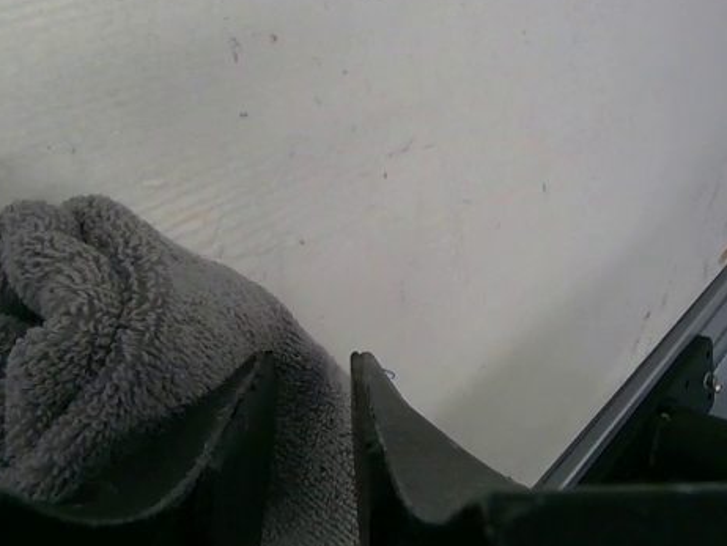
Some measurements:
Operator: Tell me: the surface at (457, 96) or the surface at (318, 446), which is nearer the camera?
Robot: the surface at (318, 446)
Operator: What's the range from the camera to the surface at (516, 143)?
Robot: around 292 millimeters
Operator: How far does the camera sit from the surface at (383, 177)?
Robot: around 237 millimeters
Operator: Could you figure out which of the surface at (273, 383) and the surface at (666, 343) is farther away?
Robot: the surface at (666, 343)
